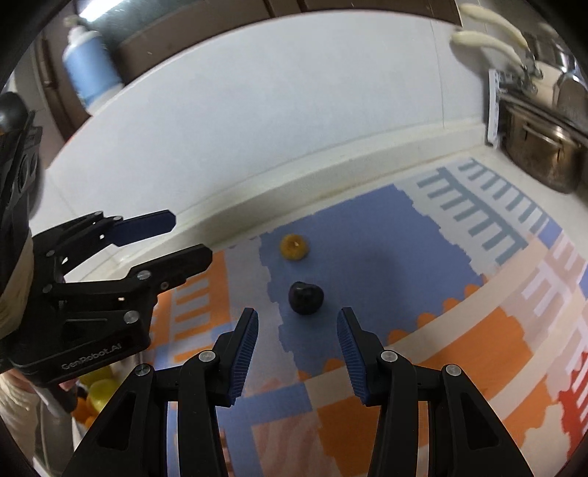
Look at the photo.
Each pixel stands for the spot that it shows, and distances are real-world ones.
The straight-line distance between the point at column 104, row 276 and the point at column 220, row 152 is 0.286 m.
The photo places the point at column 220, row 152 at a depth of 0.237 m.
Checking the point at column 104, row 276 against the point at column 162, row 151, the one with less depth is the point at column 162, row 151.
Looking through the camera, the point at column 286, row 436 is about 0.126 m away.
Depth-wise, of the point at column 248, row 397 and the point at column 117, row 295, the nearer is the point at column 117, row 295.
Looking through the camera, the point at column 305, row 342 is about 0.177 m away.
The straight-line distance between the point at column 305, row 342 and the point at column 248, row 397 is 0.068 m.
